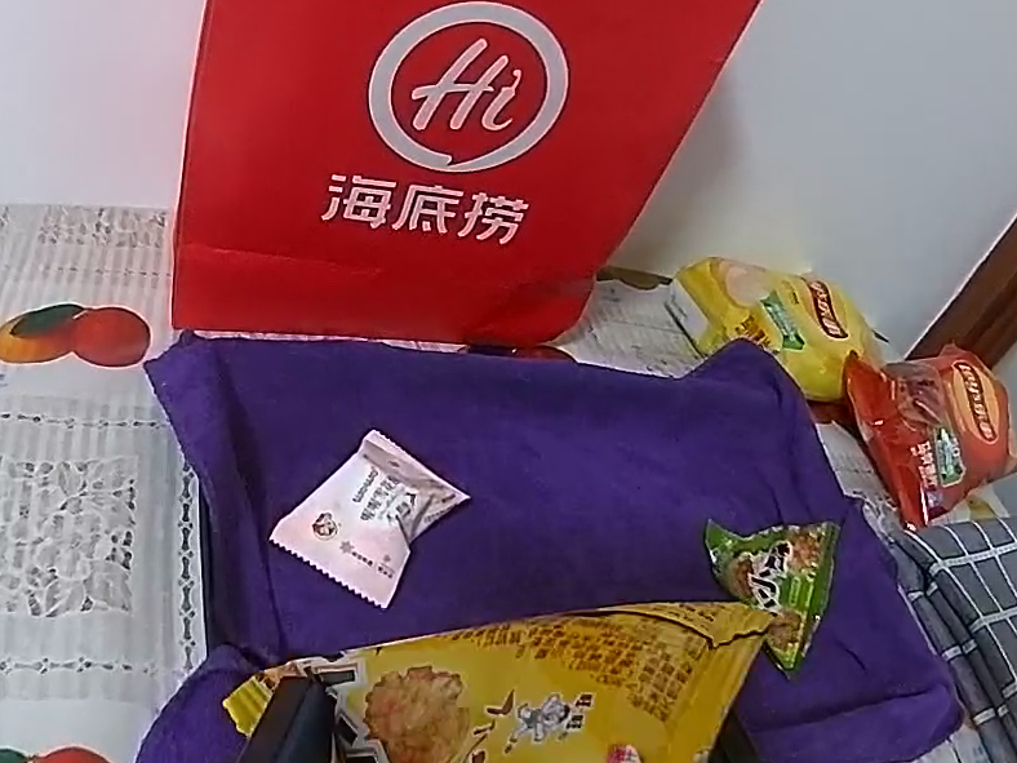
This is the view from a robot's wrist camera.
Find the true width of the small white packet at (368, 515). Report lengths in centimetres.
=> 4.6 centimetres
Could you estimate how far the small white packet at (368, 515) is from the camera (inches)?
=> 12.5 inches
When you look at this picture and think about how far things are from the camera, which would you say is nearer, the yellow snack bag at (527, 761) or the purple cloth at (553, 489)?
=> the yellow snack bag
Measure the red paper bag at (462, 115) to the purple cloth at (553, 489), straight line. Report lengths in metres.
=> 0.181 metres
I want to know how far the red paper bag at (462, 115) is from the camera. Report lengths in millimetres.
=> 314 millimetres
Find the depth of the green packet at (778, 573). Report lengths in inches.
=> 13.6 inches
